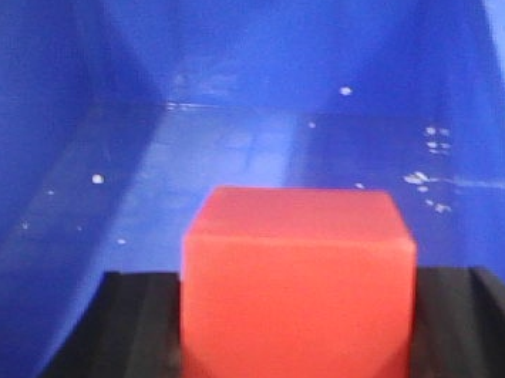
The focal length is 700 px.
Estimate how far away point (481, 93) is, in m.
0.416
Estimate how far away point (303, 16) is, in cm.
56.2
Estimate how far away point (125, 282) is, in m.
0.107
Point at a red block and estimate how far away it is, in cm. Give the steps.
Position in the image: (298, 274)
Endpoints: (181, 317), (410, 325)
Apparent size = √((410 - 181)² + (325 - 317)²) = 229 px
Physical size ≈ 3.4 cm
Distance = focal length × physical size / apparent size = 700 × 3.4 / 229 = 10.4 cm
